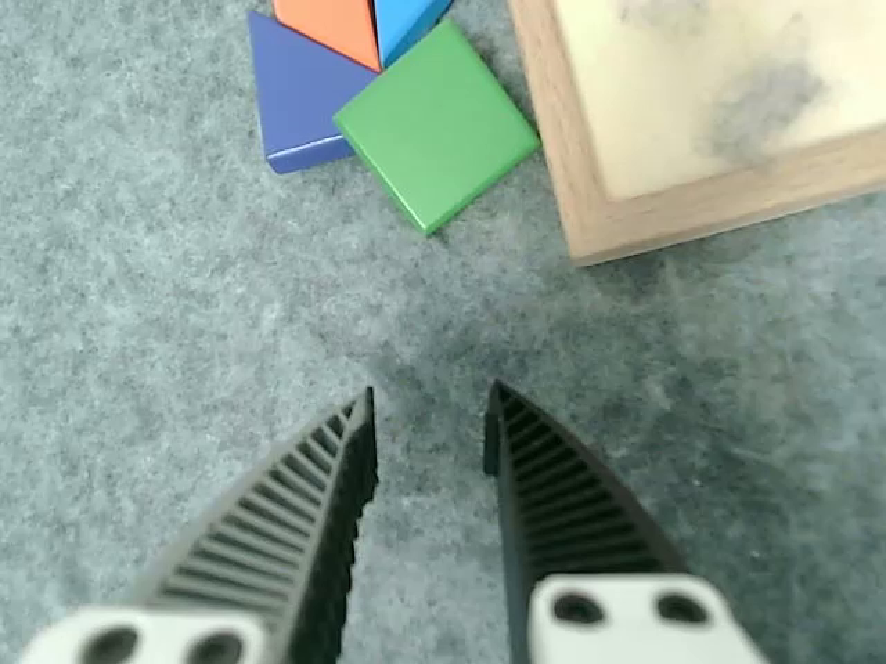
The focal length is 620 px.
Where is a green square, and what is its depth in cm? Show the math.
Position in the image: (435, 125)
Edges: (390, 69), (486, 187)
Apparent size = sqrt((486 - 390)^2 + (187 - 69)^2) = 152 px
Actual size: about 3.5 cm
Depth = focal length * actual size / apparent size = 620 * 3.5 / 152 = 14.3 cm
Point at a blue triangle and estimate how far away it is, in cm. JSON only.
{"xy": [306, 82], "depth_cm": 16.0}
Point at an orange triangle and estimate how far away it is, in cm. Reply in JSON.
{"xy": [339, 24], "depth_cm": 16.1}
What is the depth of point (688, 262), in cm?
13.7
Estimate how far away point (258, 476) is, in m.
0.101
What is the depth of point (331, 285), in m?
0.156
